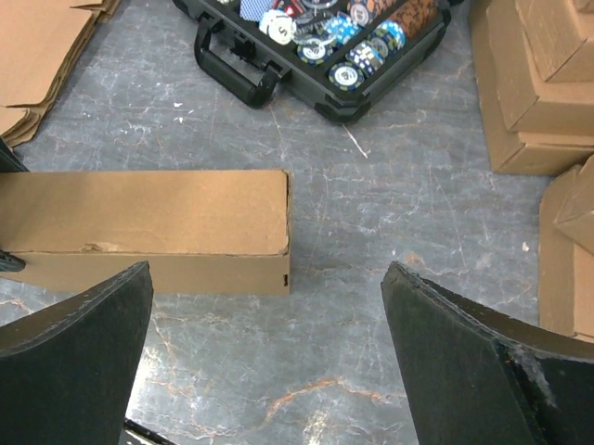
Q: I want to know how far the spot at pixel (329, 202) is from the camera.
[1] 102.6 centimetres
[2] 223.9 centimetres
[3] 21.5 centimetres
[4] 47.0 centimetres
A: 4
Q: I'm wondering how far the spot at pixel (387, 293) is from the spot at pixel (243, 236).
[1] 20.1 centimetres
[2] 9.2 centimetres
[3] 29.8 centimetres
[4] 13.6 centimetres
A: 4
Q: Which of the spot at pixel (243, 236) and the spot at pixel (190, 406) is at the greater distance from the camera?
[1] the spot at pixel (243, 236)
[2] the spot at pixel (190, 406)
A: 2
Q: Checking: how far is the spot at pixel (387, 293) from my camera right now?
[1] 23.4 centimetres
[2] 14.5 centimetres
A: 2
